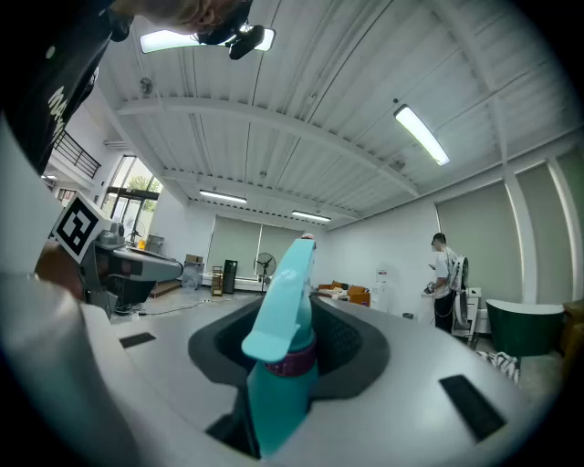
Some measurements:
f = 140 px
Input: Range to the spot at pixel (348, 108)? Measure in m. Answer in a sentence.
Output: Seen from the camera, the spot at pixel (348, 108) lies at a depth of 1.194 m.
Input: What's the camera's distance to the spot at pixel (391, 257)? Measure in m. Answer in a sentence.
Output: The spot at pixel (391, 257) sits 2.886 m from the camera.
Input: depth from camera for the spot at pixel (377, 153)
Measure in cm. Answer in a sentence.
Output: The distance between the lens and the spot at pixel (377, 153) is 175.9 cm.
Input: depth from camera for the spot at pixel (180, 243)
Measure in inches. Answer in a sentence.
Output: Along the camera's viewing axis, the spot at pixel (180, 243) is 153.3 in out.
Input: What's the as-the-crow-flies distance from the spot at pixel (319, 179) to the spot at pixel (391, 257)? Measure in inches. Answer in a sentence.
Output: Measured in 3D, the distance from the spot at pixel (319, 179) to the spot at pixel (391, 257) is 98.3 in.
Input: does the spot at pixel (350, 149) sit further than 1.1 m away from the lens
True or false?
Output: True.
